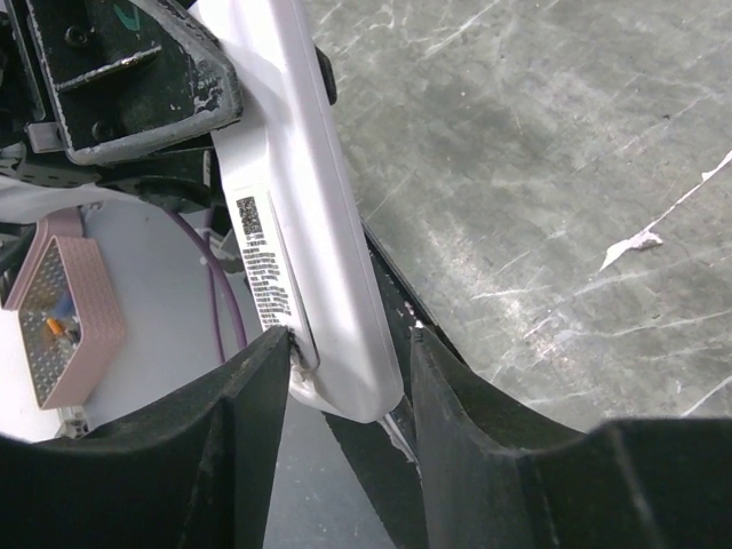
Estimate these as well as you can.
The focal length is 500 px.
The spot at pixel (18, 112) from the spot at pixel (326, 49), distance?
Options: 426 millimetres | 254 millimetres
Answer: 254 millimetres
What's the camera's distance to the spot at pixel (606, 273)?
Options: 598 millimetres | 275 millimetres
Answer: 275 millimetres
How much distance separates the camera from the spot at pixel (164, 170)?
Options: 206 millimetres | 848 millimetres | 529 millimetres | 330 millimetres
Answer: 330 millimetres
